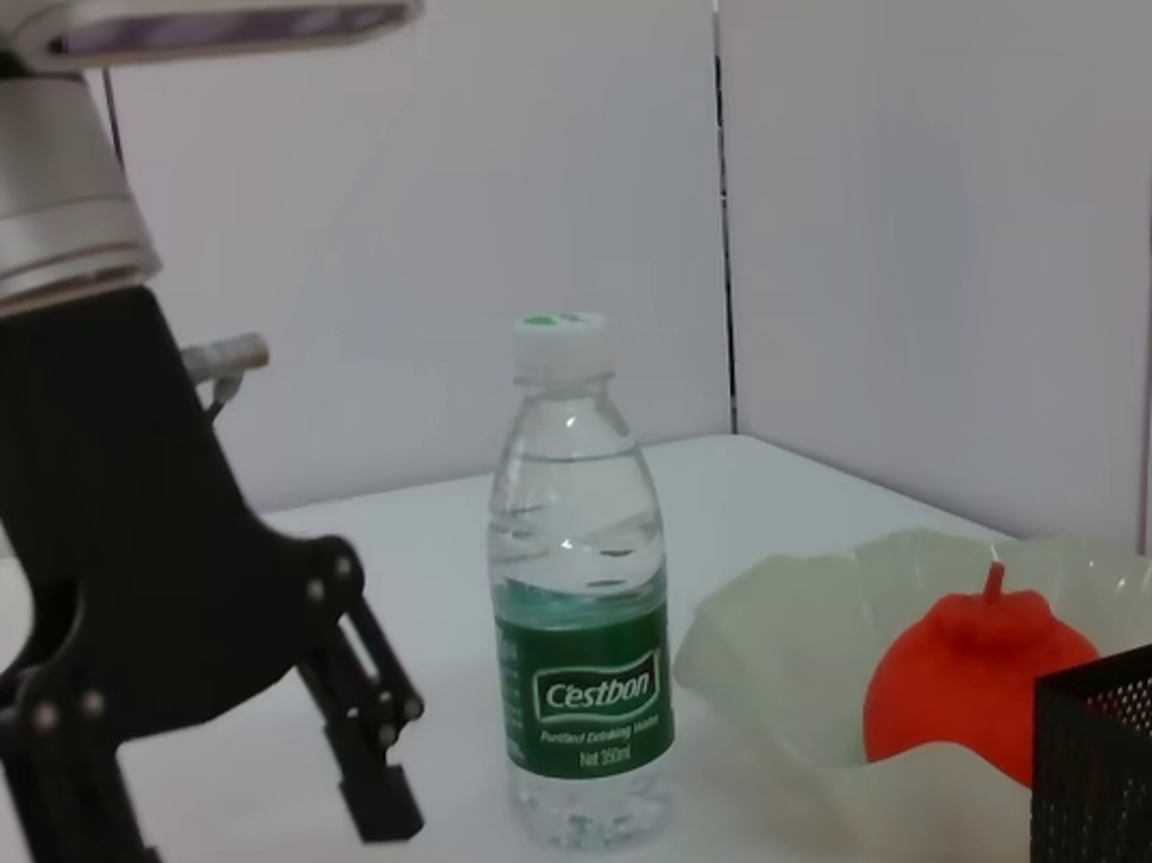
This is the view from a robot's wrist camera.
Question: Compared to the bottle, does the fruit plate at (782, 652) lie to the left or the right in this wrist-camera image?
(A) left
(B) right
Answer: (B) right

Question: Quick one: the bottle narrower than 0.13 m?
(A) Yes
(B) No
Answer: (A) Yes

